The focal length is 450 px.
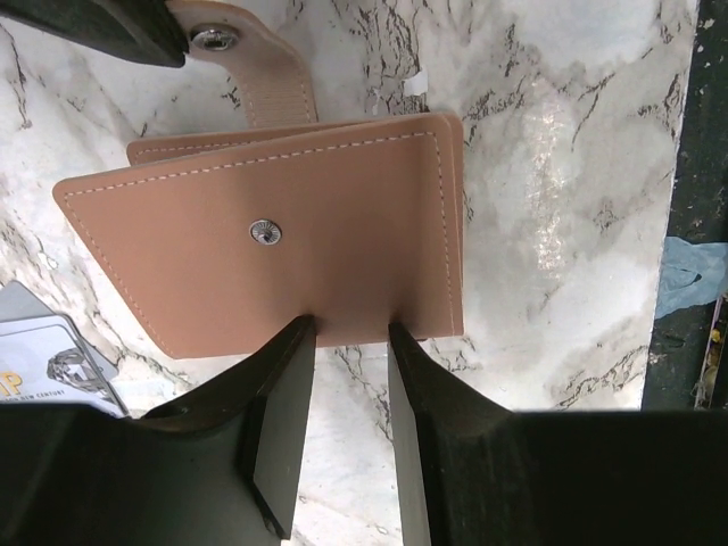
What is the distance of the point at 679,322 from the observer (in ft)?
0.568

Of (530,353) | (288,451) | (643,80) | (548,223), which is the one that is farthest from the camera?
(530,353)

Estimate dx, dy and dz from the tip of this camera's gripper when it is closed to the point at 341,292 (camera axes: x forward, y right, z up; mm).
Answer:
(-11, -1, 14)

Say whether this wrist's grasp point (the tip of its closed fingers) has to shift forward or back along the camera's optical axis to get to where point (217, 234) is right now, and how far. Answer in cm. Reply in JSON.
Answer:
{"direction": "back", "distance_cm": 2.6}

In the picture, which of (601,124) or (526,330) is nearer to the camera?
(601,124)

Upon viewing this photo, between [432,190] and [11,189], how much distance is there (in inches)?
5.70

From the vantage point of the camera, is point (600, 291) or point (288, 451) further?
point (600, 291)

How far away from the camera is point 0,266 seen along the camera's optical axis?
16.8cm

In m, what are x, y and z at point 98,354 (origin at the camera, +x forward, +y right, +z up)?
(0.184, -0.112, -0.032)

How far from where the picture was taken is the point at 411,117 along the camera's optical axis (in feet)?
0.347

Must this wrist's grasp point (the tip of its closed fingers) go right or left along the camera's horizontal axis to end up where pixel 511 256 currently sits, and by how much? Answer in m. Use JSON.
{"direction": "right", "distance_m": 0.054}

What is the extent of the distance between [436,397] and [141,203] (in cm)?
9.0

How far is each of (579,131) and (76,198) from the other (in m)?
0.140

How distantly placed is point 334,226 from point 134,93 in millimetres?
75

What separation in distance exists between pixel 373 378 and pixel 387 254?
68 mm

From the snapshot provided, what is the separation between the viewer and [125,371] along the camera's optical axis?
0.616 ft

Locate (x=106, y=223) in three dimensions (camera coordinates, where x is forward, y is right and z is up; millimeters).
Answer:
(121, -71, 15)

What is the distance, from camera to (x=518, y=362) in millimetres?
168

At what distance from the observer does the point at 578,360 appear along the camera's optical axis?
0.541ft

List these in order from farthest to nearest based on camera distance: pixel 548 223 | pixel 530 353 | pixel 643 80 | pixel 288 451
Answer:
pixel 530 353 → pixel 548 223 → pixel 643 80 → pixel 288 451

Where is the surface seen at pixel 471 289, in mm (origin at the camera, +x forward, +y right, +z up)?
(155, 36, -4)

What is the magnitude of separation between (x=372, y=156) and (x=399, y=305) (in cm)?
5.1

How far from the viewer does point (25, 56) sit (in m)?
0.131

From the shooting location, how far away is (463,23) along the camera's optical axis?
11.7 centimetres

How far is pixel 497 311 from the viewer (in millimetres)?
158

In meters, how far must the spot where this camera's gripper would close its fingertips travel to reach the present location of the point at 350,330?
0.002

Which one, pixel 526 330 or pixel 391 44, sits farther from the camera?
pixel 526 330
